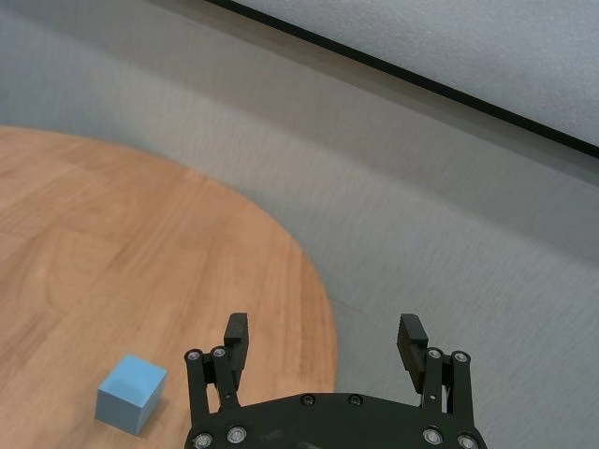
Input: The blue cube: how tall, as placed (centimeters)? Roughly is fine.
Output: It stands 3 cm high.
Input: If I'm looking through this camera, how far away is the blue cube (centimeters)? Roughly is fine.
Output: Close to 22 cm.
